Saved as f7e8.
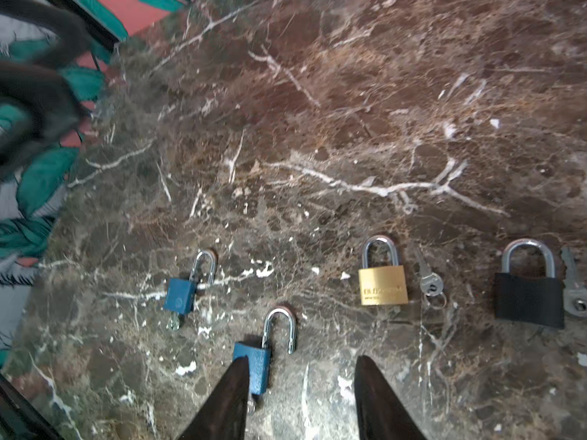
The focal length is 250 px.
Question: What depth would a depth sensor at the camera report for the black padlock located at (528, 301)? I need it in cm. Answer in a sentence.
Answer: From where the picture was taken, the black padlock located at (528, 301) is about 14.7 centimeters away.

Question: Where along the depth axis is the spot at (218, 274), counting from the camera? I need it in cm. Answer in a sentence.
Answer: The image puts the spot at (218, 274) at a depth of 28.4 centimeters.

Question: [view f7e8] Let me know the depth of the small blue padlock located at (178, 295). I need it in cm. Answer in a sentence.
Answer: The depth at the small blue padlock located at (178, 295) is 28.6 centimeters.

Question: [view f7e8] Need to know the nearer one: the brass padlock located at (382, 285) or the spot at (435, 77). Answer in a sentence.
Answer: Between the brass padlock located at (382, 285) and the spot at (435, 77), the lens is nearest to the brass padlock located at (382, 285).

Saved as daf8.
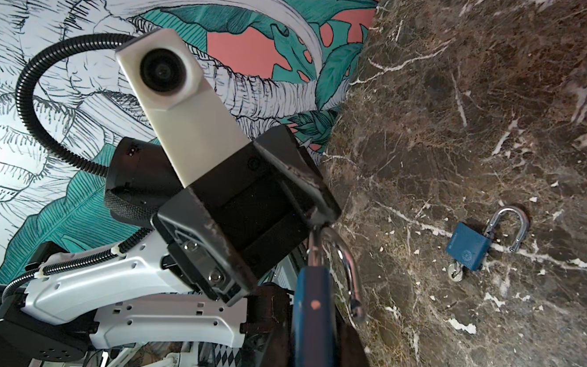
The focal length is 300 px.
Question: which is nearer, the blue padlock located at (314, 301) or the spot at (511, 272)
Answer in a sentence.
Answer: Of the blue padlock located at (314, 301) and the spot at (511, 272), the one in front from the camera's view is the blue padlock located at (314, 301).

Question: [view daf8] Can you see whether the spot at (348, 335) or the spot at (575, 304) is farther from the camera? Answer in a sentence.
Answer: Ranking the spot at (348, 335) and the spot at (575, 304) by depth, the farther comes out as the spot at (575, 304).

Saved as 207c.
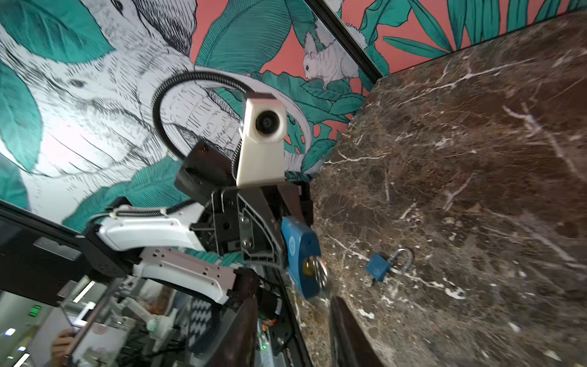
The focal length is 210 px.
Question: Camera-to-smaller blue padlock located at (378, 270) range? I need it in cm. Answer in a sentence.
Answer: The estimated depth of the smaller blue padlock located at (378, 270) from the camera is 35.5 centimeters.

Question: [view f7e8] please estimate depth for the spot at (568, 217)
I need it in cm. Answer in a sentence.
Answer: Relative to the camera, the spot at (568, 217) sits at a depth of 15.7 centimeters.

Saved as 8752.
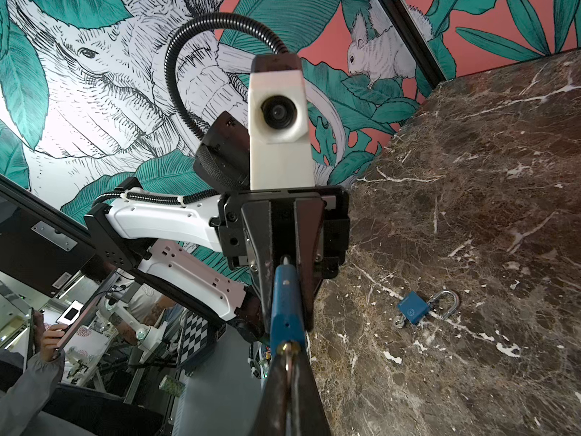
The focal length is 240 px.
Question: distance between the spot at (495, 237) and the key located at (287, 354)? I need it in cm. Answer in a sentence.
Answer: The key located at (287, 354) lies at a distance from the spot at (495, 237) of about 39.8 centimeters.

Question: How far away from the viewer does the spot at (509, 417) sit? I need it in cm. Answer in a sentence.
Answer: The camera sees the spot at (509, 417) at a depth of 23.6 centimeters.

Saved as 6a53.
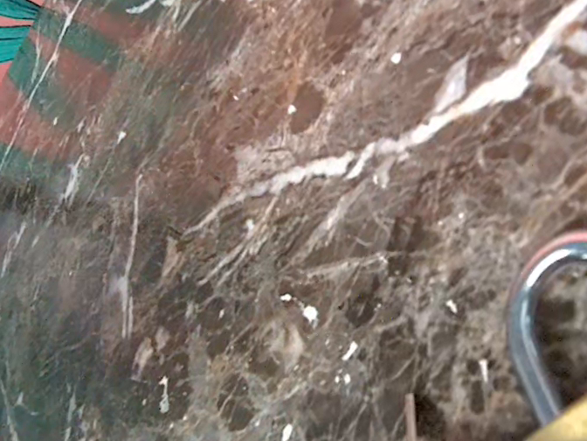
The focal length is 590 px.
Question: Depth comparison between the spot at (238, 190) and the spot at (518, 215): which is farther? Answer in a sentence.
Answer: Between the spot at (238, 190) and the spot at (518, 215), the object deeper in the scene is the spot at (238, 190).

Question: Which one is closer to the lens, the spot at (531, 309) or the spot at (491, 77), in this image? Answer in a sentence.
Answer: Looking at the spot at (531, 309) and the spot at (491, 77), the camera sits closer to the spot at (531, 309).

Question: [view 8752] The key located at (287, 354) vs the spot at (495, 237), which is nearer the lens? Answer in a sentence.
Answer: The key located at (287, 354) and the spot at (495, 237) differ in depth, and the closer of them is the key located at (287, 354).

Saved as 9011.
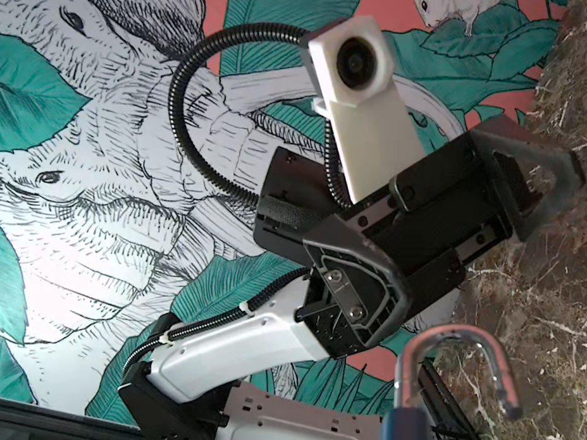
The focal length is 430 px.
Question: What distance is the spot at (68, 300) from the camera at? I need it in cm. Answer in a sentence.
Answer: In camera coordinates, the spot at (68, 300) has a depth of 83.3 centimeters.

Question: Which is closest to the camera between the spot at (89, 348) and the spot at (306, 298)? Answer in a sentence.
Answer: The nearer to the camera, of the spot at (89, 348) and the spot at (306, 298), is the spot at (306, 298).

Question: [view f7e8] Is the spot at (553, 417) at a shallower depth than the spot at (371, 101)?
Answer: Yep.

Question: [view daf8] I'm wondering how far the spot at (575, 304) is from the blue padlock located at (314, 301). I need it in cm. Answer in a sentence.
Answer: The blue padlock located at (314, 301) and the spot at (575, 304) are 24.9 centimeters apart.

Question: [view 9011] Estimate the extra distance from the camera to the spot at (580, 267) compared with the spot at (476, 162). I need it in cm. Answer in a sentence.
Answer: With the spot at (476, 162) set to zero depth, the spot at (580, 267) sits at 20.7 centimeters.

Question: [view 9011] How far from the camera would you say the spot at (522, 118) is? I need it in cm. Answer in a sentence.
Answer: Looking through the camera, the spot at (522, 118) is about 77.7 centimeters away.

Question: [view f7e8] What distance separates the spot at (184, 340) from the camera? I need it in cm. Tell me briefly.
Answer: The depth of the spot at (184, 340) is 28.2 centimeters.

